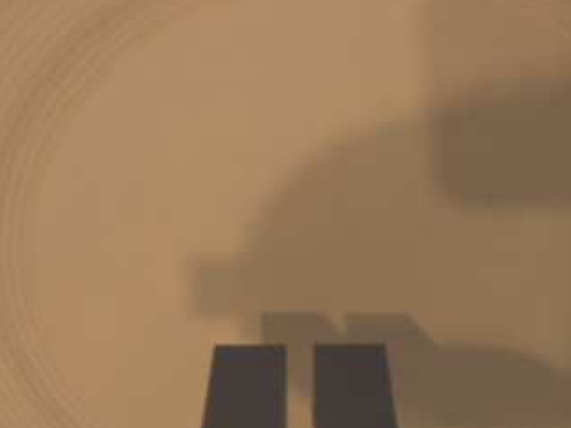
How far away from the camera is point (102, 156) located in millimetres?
138

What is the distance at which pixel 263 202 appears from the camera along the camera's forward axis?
14.2 centimetres

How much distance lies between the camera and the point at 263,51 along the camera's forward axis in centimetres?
12.5

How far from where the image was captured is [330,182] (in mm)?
139

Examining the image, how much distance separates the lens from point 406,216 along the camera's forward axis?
0.466 ft

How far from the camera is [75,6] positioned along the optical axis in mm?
118

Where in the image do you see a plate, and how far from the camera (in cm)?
[339,118], 13.1 cm

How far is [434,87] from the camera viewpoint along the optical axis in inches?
5.01

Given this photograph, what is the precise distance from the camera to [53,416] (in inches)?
6.76
